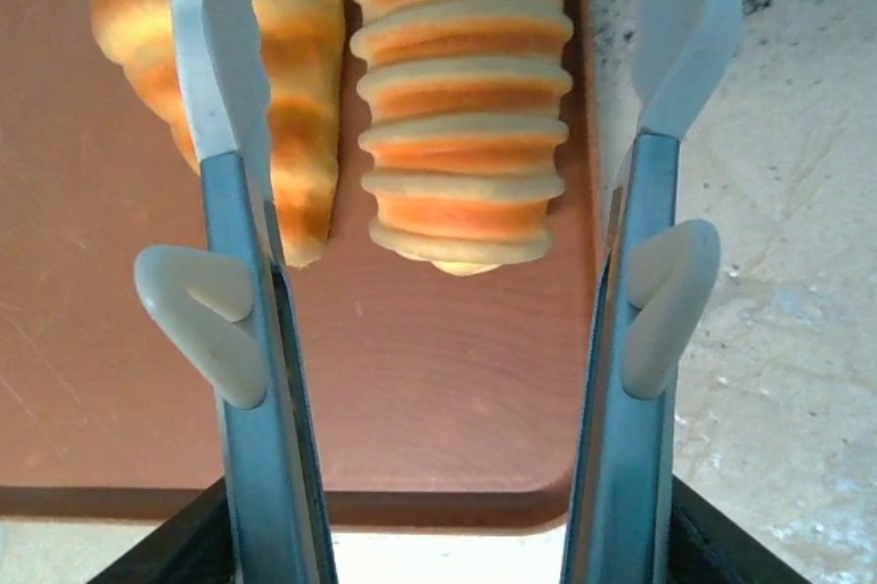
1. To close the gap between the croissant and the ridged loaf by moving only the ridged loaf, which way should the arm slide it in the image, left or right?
left
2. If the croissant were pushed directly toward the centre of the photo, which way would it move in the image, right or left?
right
